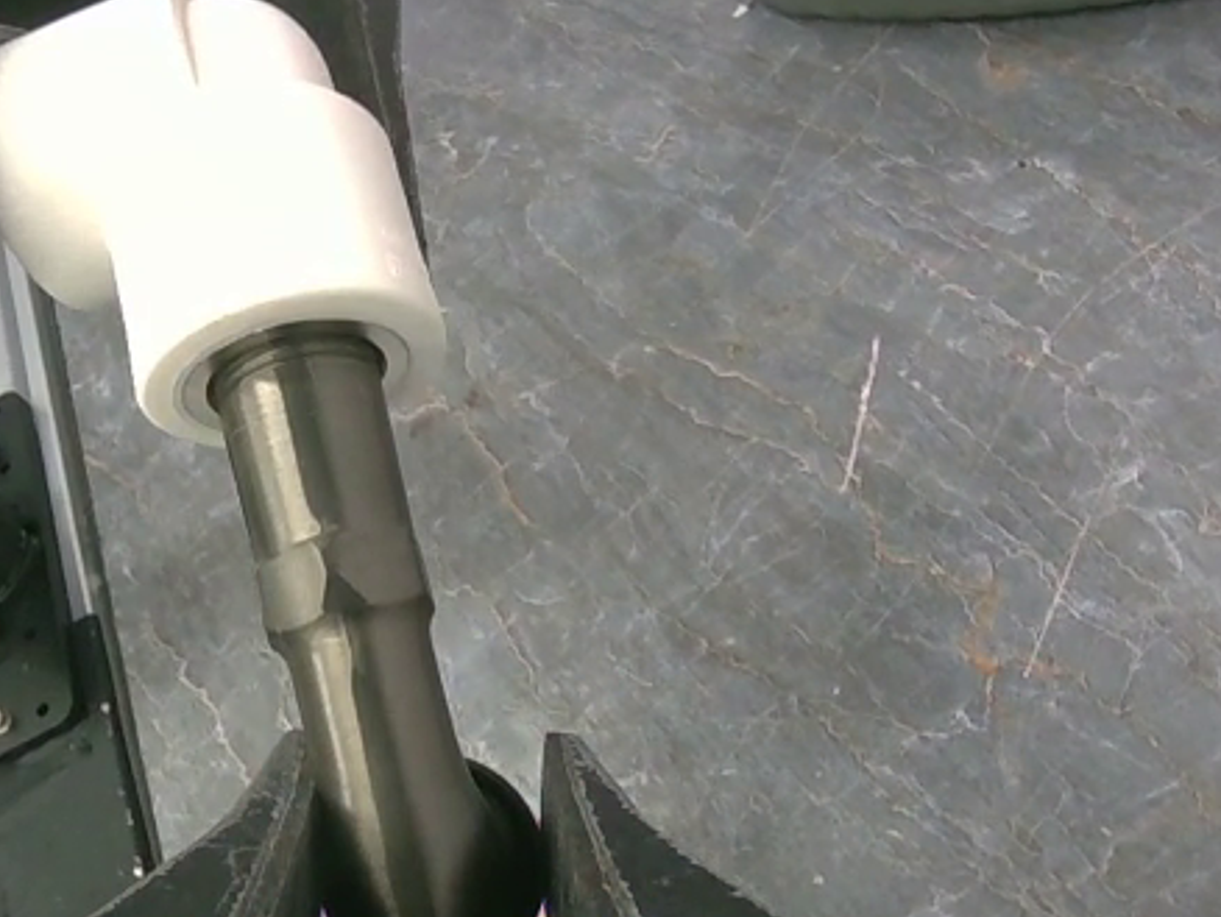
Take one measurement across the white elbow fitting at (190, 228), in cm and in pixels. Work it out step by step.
Physical span: about 4.6 cm
Edge pixels: (45, 292), (384, 143)
Apparent span = sqrt((384 - 45)^2 + (292 - 143)^2) = 370 px
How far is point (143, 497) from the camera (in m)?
0.505
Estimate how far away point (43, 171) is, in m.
0.128
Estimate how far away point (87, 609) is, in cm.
48.5
